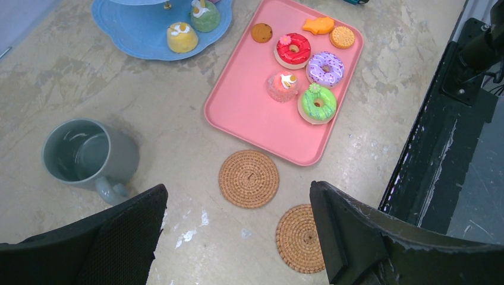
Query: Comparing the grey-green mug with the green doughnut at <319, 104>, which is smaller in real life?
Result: green doughnut
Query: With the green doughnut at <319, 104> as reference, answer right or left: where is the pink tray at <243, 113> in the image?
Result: left
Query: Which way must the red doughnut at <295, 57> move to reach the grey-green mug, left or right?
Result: left
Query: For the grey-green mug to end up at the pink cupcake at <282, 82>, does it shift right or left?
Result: right
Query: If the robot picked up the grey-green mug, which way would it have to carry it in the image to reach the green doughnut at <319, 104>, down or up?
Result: up
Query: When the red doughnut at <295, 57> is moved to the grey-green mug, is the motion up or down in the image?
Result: down
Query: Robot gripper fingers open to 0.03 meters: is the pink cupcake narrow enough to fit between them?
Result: No.
